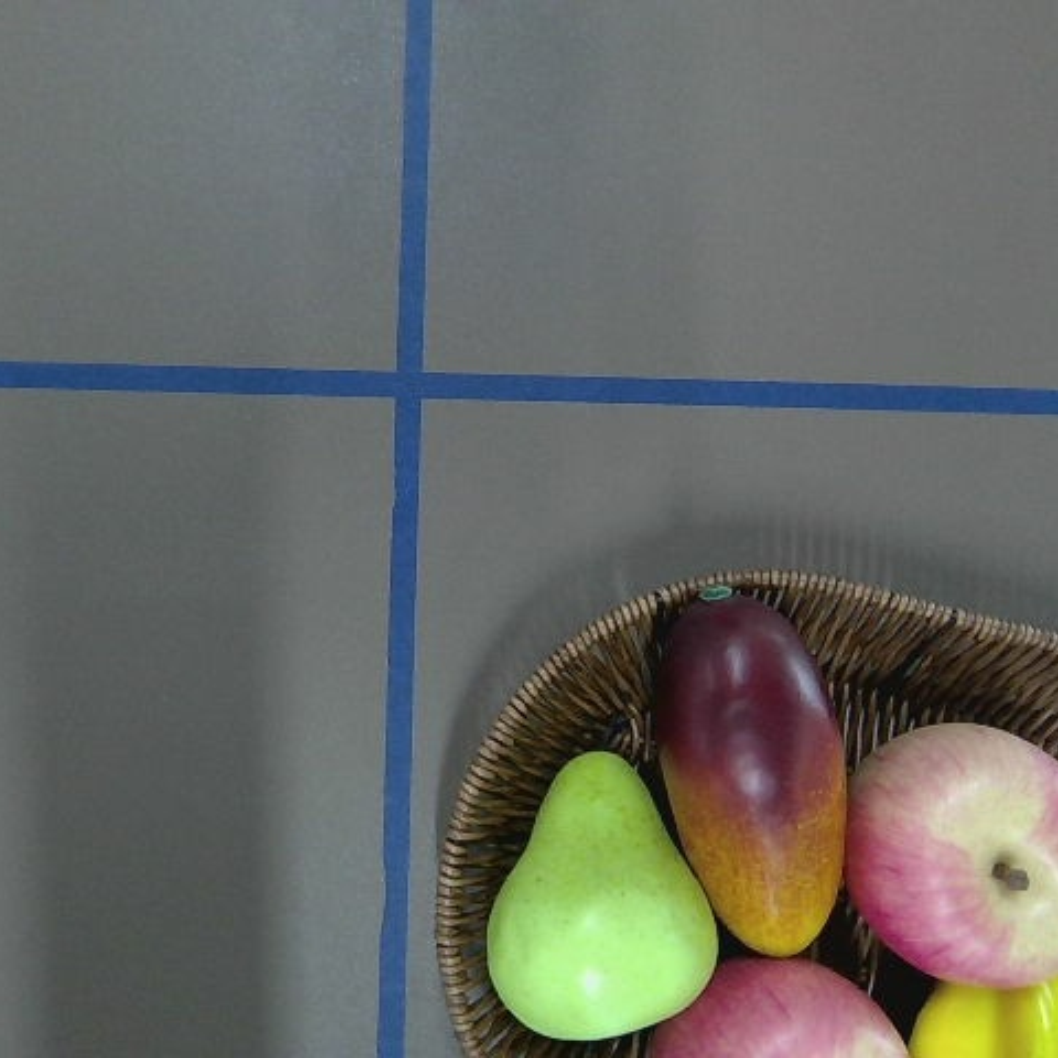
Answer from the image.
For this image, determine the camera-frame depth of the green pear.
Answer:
31.9 centimeters
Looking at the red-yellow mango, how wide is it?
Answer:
5.7 centimeters
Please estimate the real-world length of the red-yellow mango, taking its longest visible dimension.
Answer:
11.8 centimeters
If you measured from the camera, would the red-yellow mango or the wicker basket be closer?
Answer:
The red-yellow mango
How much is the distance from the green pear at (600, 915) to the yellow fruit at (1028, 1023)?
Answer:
13.8 centimeters
